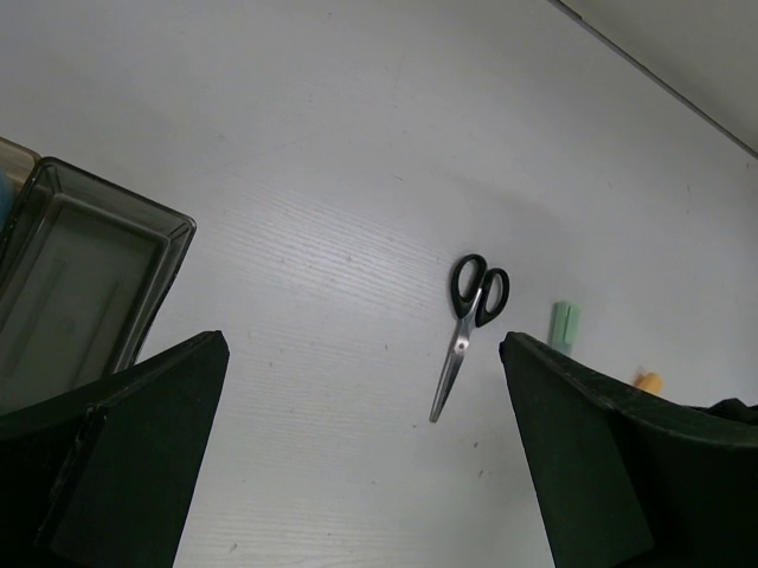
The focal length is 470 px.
To bring the tool in line with the scissors, nudge it right.
The scissors lies ahead of the gripper tips, along the gripper axis, by 17.7 centimeters.
